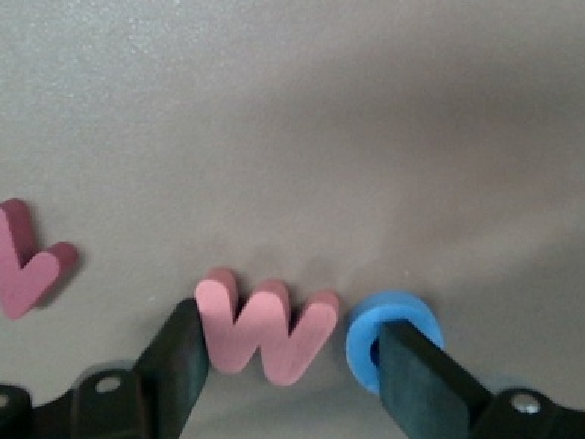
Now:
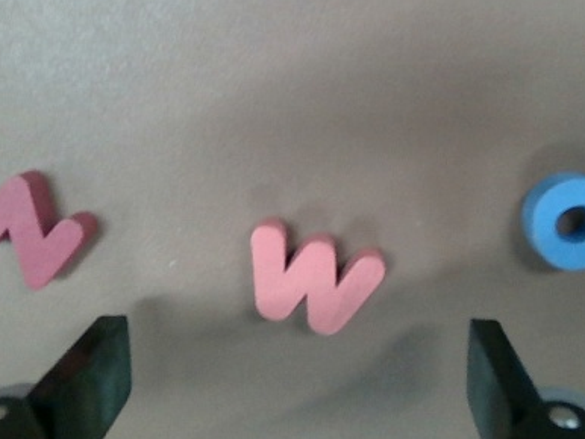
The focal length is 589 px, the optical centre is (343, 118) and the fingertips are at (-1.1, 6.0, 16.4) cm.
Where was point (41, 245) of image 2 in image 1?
[19, 276]
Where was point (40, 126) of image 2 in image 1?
[22, 154]
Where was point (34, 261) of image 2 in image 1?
[12, 291]
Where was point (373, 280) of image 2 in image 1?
[326, 327]
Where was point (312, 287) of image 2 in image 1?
[264, 338]
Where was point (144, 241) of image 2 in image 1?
[123, 275]
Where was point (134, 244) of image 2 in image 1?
[112, 277]
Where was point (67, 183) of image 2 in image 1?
[48, 213]
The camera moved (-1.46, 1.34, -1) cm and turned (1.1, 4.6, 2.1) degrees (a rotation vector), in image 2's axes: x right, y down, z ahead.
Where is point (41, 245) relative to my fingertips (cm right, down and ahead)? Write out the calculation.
Match in image 1: (19, 276)
Lens distortion: small
Without the rotation = (19, 276) rotated by (-1.1, -4.6, -2.1) degrees = (-41, 310)
Shift in x = -41 - 41 = -82 px
Pixels from centre = -41 - 343 = -384 px
Depth = (focal length * move right - pixels from centre * move ahead) / shift = (589 * (-1.46) - (-384) * (-1)) / (-82) = (-859.94 - 384) / (-82) = -1243.94 / (-82) = 15.2 cm
Right of the camera = (x - centre x) * depth / focal length = (41 - 343) * 15.2 / 589 = -7.8 cm
Down from the camera = (y - centre y) * depth / focal length = (245 - 118) * 15.2 / 589 = 3.3 cm
Offset = (right, down, depth) - fingertips = (-7.8, 3.3, 15.2) - (-1.1, 6.0, 16.4) = (-6.7, -2.7, -1.2) cm
Would the fingertips close on that exact spot? no
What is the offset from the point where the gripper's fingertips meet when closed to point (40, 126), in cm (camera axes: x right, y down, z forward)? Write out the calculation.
Match in image 1: (22, 154)
Lens distortion: small
Without the rotation = (22, 154) rotated by (-1.1, -4.6, -2.1) degrees = (-41, 181)
Shift in x = -41 - 40 = -81 px
Pixels from centre = -41 - 343 = -384 px
Depth = (focal length * move right - pixels from centre * move ahead) / shift = (589 * (-1.46) - (-384) * (-1)) / (-81) = (-859.94 - 384) / (-81) = -1243.94 / (-81) = 15.4 cm
Right of the camera = (x - centre x) * depth / focal length = (40 - 343) * 15.4 / 589 = -7.9 cm
Down from the camera = (y - centre y) * depth / focal length = (126 - 118) * 15.4 / 589 = 0.2 cm
Offset = (right, down, depth) - fingertips = (-7.9, 0.2, 15.4) - (-1.1, 6.0, 16.4) = (-6.8, -5.8, -1.0) cm
Would the fingertips close on that exact spot? no
